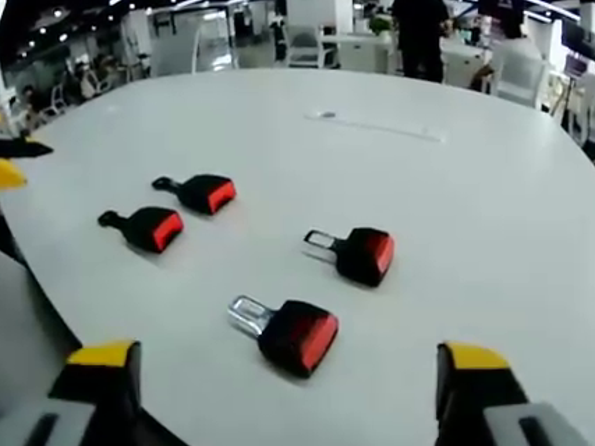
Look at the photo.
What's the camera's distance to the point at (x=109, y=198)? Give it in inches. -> 16.0 in
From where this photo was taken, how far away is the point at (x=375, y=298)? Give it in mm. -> 252 mm
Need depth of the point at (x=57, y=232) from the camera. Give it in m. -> 0.345 m
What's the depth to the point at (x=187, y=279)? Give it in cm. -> 27.7 cm
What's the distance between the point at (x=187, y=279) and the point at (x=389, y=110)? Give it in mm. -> 595 mm
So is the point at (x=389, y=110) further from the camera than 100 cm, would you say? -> no
